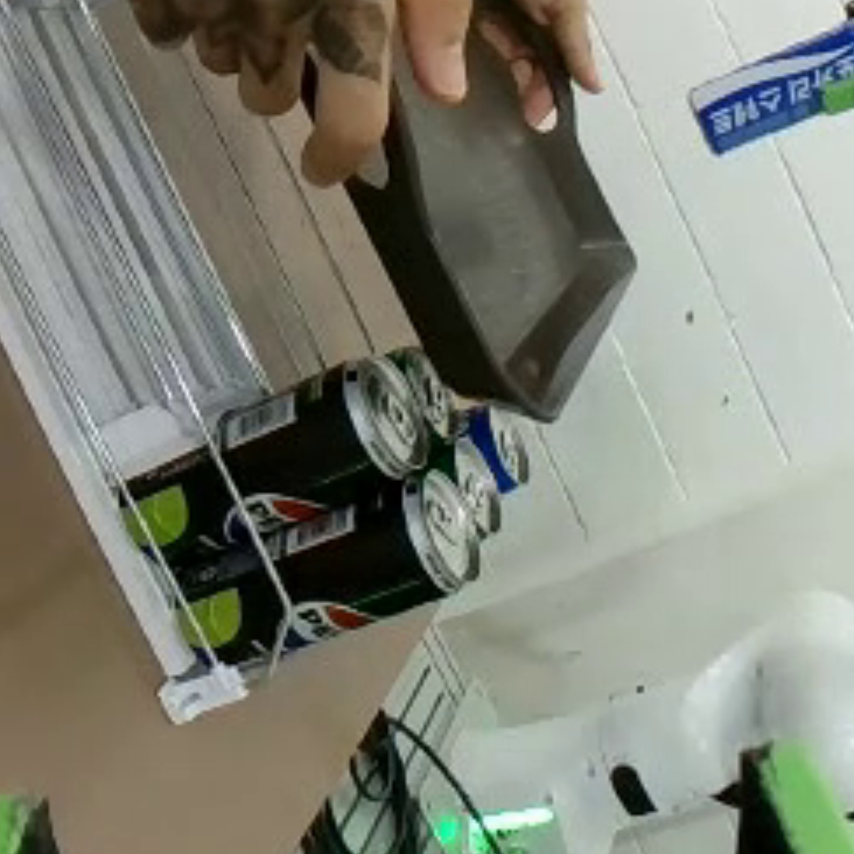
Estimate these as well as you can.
For the black can at <327, 442>, is its width over 0.1 m? Write 1 for yes and 0 for no.
Answer:
0
How long is the black can at <327, 442>? Tell me briefly.
Answer:
About 0.139 m.
How do the white rack and the black can at <327, 442> compare, which is closer to the camera? Tell me briefly.
Answer:
Looks like the black can.
